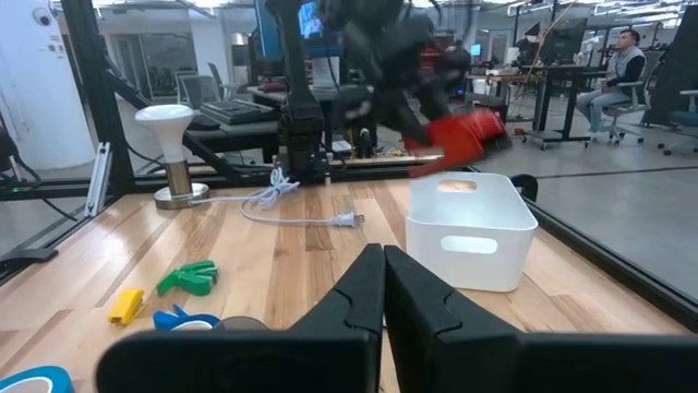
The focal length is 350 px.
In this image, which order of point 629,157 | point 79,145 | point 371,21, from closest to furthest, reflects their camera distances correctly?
point 371,21 → point 79,145 → point 629,157

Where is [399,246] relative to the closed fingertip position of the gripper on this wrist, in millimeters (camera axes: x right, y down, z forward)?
(58, 45, 390)

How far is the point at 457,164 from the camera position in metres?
0.37

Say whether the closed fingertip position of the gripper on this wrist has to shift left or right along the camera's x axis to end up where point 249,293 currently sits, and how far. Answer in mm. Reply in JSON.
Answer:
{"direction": "left", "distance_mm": 125}

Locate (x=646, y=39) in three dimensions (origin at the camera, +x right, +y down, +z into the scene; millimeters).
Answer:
(3544, -1929, 4255)

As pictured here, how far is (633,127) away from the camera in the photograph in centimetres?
474.0

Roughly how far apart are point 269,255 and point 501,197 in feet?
1.05

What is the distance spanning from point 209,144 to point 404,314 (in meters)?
1.01

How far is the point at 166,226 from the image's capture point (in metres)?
0.57

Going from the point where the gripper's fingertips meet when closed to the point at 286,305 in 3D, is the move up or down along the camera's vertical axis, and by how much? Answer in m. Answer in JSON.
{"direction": "down", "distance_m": 0.093}

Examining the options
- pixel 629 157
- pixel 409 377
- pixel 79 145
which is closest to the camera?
pixel 409 377

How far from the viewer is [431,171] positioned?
41.9 centimetres

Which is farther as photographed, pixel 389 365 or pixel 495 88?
pixel 495 88

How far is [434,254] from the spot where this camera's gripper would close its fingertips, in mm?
311

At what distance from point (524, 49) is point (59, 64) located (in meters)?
4.92

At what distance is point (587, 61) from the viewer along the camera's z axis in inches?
166.76

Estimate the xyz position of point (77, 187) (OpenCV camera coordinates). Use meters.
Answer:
(-0.547, -0.027, 0.710)

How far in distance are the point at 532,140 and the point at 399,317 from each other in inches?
219.86

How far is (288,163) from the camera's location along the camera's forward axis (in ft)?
2.40

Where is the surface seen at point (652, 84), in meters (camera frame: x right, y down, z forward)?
(3.738, -1.437, 4.386)

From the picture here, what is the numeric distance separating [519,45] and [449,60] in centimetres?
471.2

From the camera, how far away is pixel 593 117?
14.840ft

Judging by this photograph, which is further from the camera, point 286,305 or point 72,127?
point 72,127

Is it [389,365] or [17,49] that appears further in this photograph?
[17,49]

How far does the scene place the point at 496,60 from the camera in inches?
176.85

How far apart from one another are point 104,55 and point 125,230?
33.2 cm

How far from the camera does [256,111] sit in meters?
1.12
